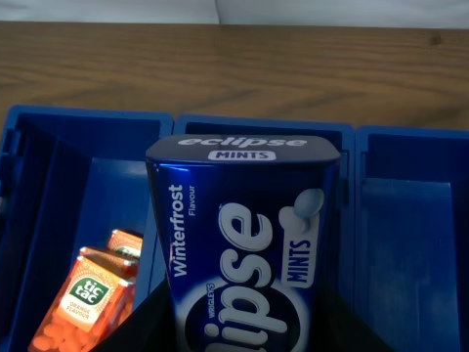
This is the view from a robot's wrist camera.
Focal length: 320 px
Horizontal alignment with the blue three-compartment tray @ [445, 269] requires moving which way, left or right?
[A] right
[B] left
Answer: [A]
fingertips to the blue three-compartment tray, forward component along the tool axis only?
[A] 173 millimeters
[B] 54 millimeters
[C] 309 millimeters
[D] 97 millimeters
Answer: [D]
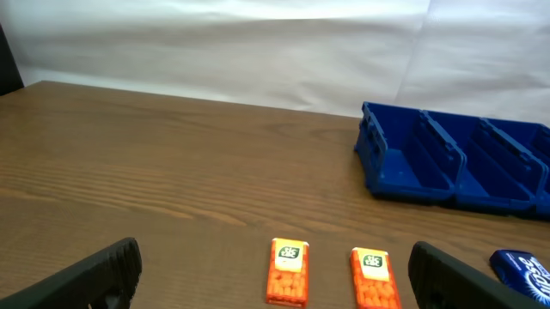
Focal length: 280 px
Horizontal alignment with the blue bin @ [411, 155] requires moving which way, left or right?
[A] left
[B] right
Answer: [B]
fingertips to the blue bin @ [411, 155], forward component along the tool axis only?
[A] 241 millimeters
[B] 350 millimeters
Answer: [B]
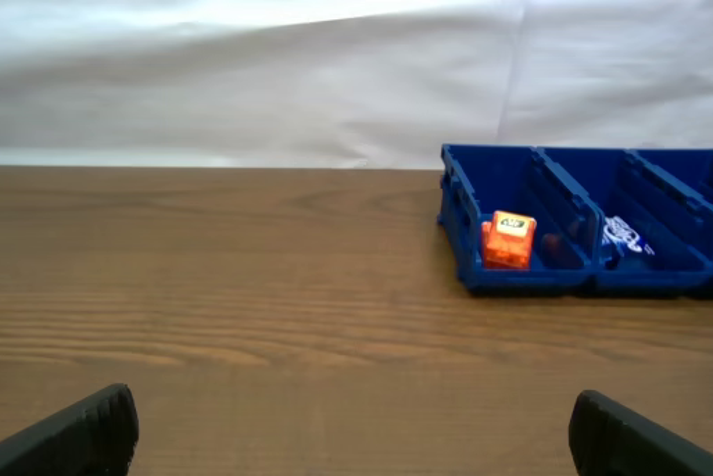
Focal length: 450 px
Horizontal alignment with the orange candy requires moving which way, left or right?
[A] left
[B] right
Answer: [B]
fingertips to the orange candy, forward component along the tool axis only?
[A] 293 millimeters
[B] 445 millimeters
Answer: [A]
